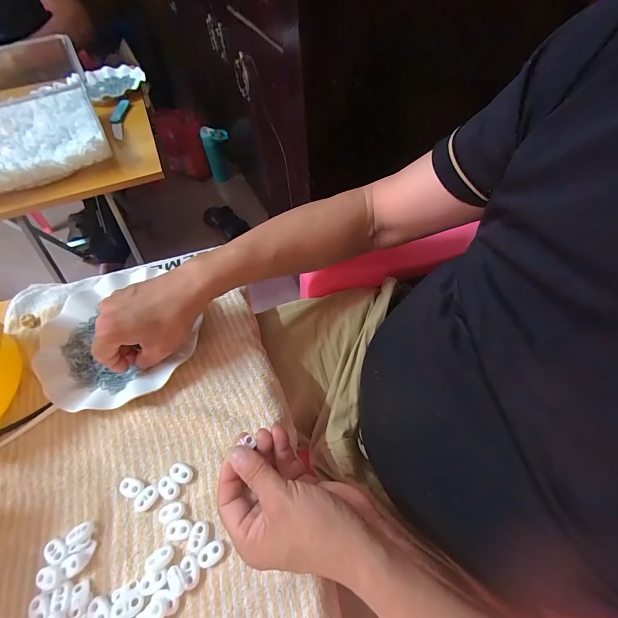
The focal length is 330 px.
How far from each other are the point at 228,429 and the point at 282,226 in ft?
0.737

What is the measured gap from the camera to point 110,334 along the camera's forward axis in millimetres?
302

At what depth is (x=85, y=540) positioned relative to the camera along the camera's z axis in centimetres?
28.7

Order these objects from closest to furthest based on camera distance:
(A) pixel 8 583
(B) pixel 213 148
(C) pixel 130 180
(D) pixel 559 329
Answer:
1. (D) pixel 559 329
2. (A) pixel 8 583
3. (C) pixel 130 180
4. (B) pixel 213 148

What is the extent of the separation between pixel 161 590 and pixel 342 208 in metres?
0.395

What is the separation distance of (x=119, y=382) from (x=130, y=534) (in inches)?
5.79

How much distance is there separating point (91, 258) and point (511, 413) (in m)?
1.373

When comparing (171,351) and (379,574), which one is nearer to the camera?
(379,574)

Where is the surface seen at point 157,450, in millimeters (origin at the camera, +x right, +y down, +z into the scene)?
(-153, 142, 330)

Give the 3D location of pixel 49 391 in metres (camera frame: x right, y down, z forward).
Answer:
(-0.276, 0.088, 0.348)

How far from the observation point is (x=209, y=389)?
36.4cm

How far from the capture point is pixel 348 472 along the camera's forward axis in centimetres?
35.5

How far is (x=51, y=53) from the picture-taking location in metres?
0.871

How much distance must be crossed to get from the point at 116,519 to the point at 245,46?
1.113 m

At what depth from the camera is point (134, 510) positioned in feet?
0.976

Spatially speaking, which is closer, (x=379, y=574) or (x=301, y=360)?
(x=379, y=574)

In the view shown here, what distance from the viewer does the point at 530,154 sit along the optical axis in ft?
0.766

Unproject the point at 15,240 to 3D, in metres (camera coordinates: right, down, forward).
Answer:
(-1.244, -0.290, 1.391)

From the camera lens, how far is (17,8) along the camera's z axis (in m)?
0.924

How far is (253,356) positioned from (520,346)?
0.265m

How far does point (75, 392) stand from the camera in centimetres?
35.3

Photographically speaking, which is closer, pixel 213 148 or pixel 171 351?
pixel 171 351

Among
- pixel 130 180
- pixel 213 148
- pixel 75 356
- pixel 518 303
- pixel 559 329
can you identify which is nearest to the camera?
pixel 559 329
